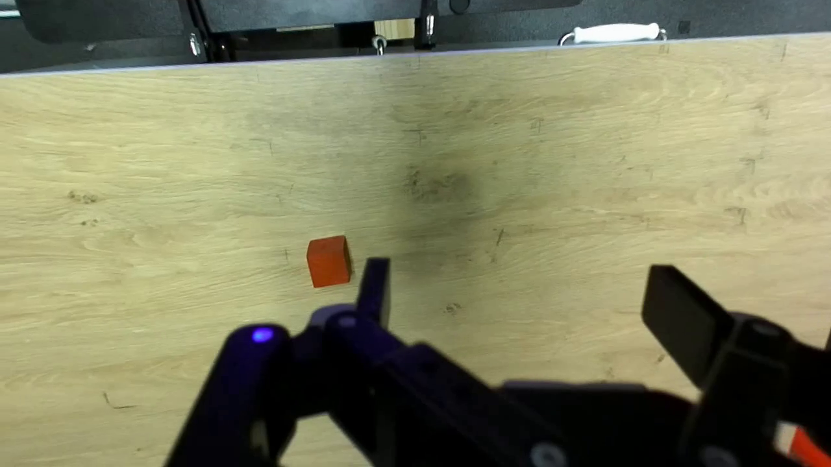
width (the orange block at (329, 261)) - 2 inches
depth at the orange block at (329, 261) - 20 inches
